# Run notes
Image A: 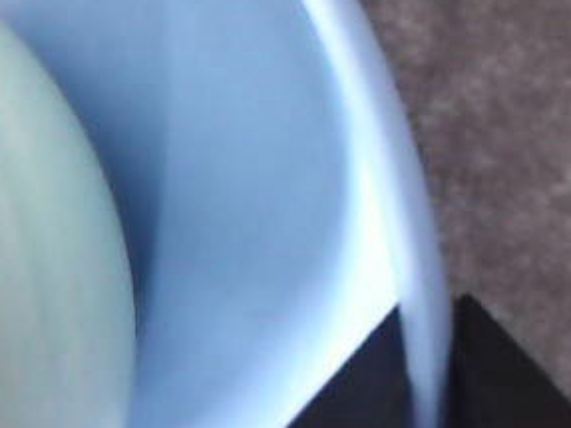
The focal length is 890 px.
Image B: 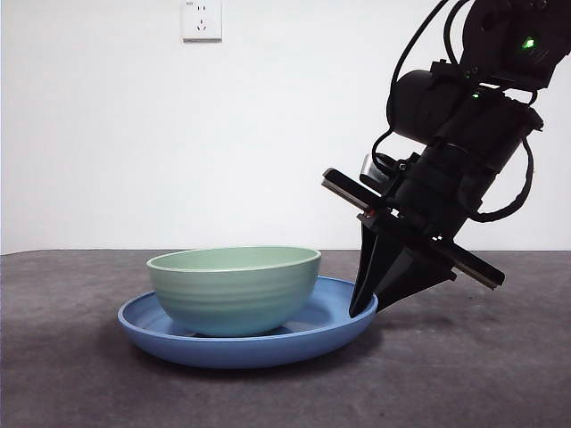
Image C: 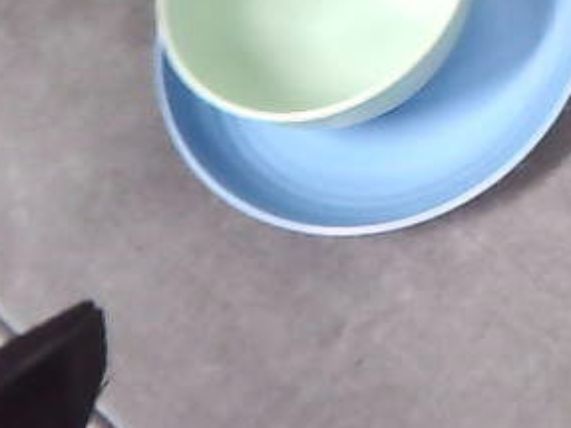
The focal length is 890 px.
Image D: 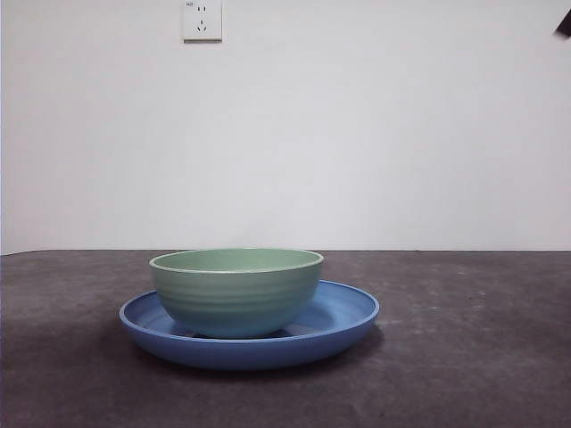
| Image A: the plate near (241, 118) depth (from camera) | 137 millimeters |
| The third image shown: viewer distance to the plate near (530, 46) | 364 millimeters |
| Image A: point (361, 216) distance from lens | 127 millimeters |
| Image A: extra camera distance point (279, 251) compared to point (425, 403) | 37 millimeters |
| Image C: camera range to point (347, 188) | 382 millimeters |
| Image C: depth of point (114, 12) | 470 millimeters |
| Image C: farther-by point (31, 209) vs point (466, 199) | 112 millimeters |
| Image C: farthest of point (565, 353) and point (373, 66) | Point (373, 66) |
